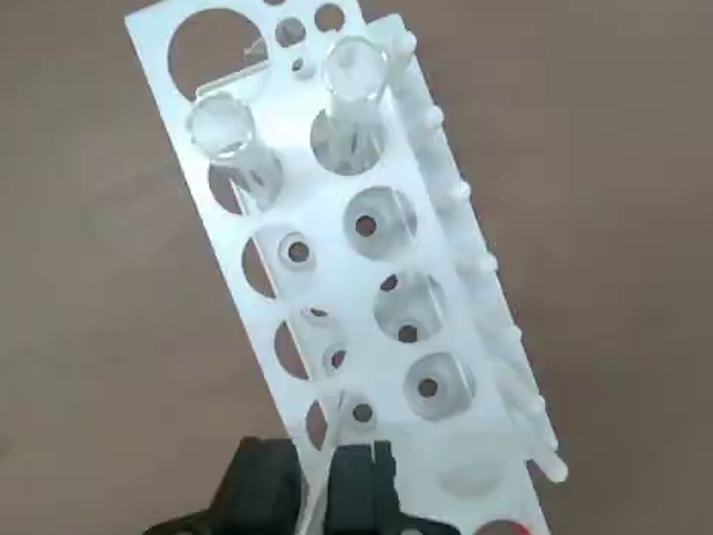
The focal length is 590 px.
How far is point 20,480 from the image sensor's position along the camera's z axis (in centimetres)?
28.7

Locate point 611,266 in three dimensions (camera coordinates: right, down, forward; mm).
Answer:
(125, 0, 289)

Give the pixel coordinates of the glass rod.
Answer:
(315, 514)

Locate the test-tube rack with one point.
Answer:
[345,297]

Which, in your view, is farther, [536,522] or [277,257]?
[277,257]

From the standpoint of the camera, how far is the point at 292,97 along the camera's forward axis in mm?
184

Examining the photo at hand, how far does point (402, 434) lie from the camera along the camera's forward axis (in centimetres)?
19.1

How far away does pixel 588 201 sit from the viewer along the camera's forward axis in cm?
28.7

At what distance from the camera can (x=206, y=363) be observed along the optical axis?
0.286 meters

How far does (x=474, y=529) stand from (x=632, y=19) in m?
0.242

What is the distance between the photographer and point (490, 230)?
28.6cm

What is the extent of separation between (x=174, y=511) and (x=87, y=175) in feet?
0.557

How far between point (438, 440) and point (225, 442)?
13.7 centimetres

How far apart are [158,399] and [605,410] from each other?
22.2cm

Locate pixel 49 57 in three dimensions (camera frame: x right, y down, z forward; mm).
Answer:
(-144, -98, 278)

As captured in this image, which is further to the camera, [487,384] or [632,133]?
[632,133]

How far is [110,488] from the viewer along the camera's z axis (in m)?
0.288

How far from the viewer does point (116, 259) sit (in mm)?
283
